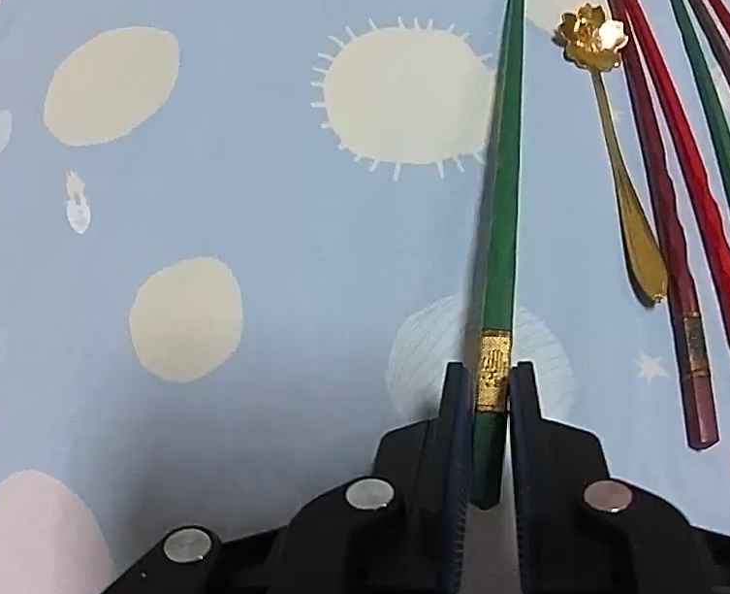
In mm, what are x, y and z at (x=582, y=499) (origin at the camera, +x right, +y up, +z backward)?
(28, -28, -73)

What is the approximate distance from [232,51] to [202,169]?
1.97 inches

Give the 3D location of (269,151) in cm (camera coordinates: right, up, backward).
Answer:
(-3.1, 4.4, -17.9)

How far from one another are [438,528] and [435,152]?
0.131 metres

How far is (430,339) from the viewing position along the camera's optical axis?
0.516ft

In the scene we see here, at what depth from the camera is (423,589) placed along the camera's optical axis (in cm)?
6.5

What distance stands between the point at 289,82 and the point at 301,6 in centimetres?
3.9

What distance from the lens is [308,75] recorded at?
19.2 centimetres

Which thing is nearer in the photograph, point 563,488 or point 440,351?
point 563,488

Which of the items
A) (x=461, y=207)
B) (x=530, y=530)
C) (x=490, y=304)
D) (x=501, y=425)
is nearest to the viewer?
(x=530, y=530)

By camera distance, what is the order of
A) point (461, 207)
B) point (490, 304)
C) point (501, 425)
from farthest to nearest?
point (461, 207), point (490, 304), point (501, 425)

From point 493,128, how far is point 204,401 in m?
0.122

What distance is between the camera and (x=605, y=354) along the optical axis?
0.511 ft

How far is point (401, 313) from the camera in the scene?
0.161m

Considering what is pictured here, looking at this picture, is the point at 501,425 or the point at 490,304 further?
the point at 490,304

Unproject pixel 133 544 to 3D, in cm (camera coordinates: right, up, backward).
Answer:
(-6.1, -6.3, -13.5)

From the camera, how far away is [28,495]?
138 mm

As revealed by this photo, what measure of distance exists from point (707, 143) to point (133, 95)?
207 millimetres

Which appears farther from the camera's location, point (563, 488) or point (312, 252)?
point (312, 252)

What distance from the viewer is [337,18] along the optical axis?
0.666ft

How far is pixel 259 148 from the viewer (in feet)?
0.590

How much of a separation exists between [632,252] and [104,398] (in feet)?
0.516

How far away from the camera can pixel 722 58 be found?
0.202 m
